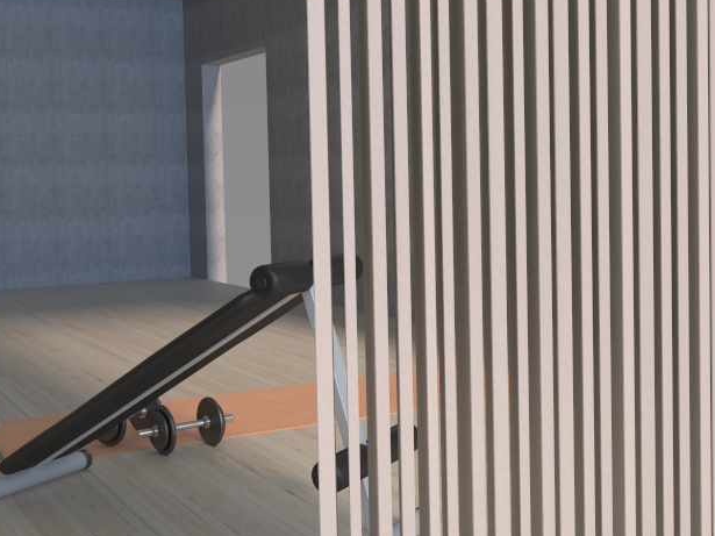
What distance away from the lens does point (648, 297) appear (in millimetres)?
1200

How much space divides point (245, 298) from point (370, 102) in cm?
158

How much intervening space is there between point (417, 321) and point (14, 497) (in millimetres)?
2406

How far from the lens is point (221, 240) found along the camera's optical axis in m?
9.90

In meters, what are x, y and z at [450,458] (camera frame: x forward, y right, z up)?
(1.08, 0.09, -0.20)

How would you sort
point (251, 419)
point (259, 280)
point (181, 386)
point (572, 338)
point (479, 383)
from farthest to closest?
point (181, 386) → point (251, 419) → point (259, 280) → point (572, 338) → point (479, 383)

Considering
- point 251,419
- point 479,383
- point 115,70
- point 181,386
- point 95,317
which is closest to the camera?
point 479,383

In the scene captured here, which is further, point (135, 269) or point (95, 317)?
point (135, 269)

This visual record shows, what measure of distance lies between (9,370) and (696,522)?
454cm

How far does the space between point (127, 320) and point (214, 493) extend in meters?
4.10

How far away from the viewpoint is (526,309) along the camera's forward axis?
111 cm

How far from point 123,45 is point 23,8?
3.27 feet

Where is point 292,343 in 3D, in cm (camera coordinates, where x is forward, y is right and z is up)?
(597, -38, -44)

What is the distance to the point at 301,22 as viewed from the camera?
310 inches

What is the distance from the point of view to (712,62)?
48.5 inches

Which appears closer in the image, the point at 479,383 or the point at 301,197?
the point at 479,383

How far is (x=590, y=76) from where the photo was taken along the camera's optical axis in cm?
117

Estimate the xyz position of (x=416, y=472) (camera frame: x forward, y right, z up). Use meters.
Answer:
(3.36, 0.19, -0.66)

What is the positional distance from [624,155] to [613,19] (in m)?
0.15

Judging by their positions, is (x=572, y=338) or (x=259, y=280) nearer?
(x=572, y=338)

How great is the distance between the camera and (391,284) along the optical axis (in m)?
6.99

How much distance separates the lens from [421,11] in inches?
40.3

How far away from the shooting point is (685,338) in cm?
123
